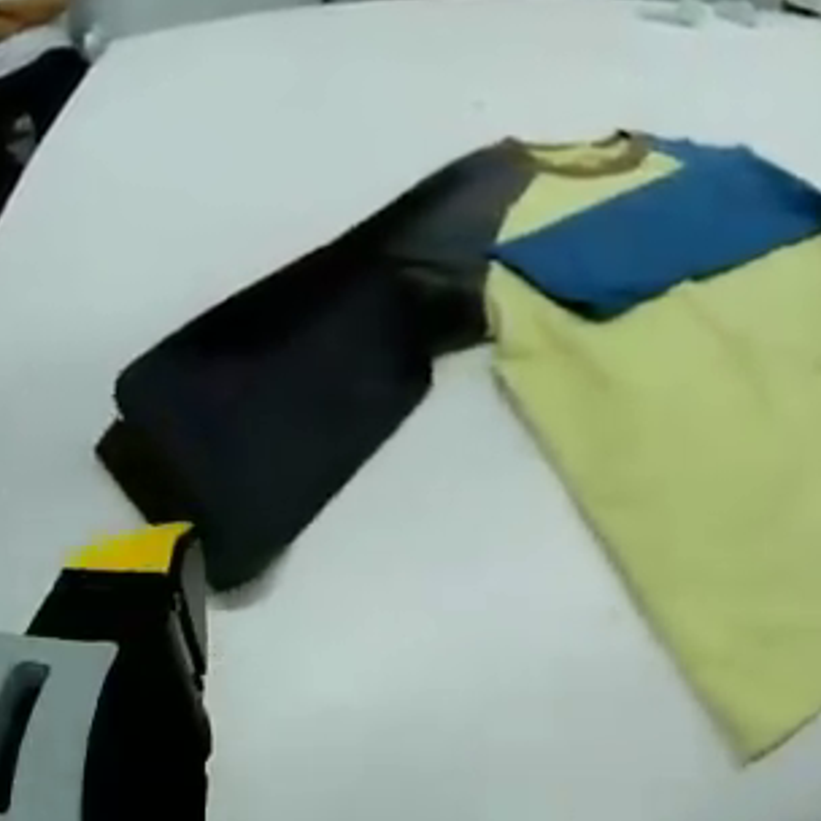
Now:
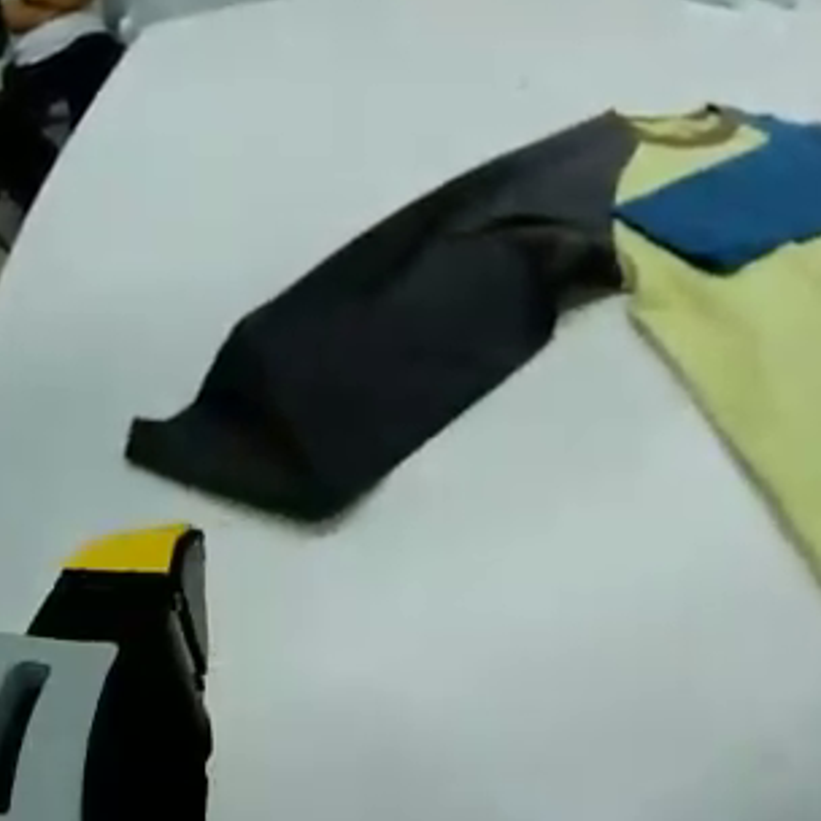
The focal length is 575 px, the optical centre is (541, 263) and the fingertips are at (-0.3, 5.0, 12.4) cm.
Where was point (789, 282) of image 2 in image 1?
[680, 325]
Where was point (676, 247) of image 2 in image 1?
[552, 291]
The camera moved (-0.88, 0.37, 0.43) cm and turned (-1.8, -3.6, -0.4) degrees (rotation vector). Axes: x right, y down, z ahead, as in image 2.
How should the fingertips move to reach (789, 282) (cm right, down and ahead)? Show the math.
In image 1: (680, 325)
Lens distortion: too large to triangulate
Estimated depth ~ 33.3 cm
Right of the camera ~ 15.4 cm
Down from the camera ~ 1.2 cm
Offset = (right, down, depth) - fingertips = (15.4, 1.2, 33.3) - (-0.3, 5.0, 12.4) = (15.7, -3.8, 20.9) cm
Between the fingers? no
